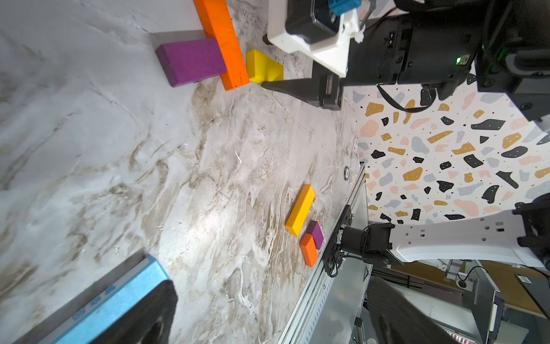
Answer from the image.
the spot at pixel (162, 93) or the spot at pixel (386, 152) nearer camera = the spot at pixel (162, 93)
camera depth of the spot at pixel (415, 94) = 54.3 cm
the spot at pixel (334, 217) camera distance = 51.3 cm
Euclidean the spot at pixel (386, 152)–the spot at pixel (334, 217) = 32.6 cm
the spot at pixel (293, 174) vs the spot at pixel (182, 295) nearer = the spot at pixel (182, 295)
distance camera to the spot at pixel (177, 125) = 18.1 cm
